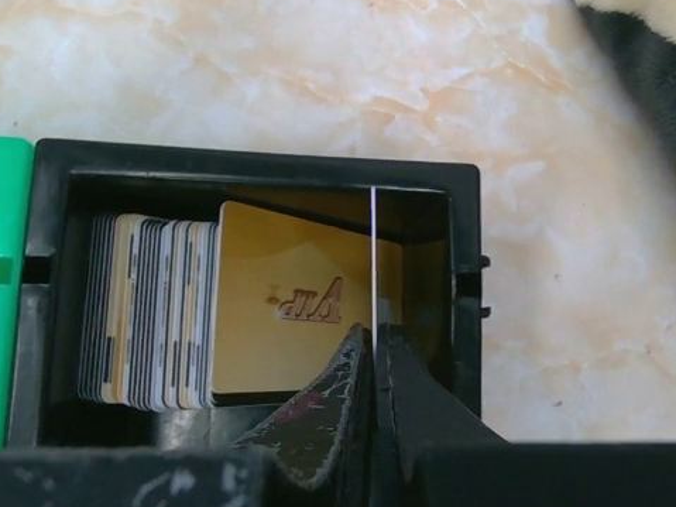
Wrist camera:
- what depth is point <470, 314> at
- Point <470, 314> sits about 16.8 centimeters away.
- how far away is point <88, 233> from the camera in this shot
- I'd say 17.4 centimeters.
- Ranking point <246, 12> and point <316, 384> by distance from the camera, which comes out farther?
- My answer is point <246, 12>.
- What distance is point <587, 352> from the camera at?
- Maybe 24.5 centimeters.
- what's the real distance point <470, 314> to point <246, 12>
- Close to 16.6 centimeters.
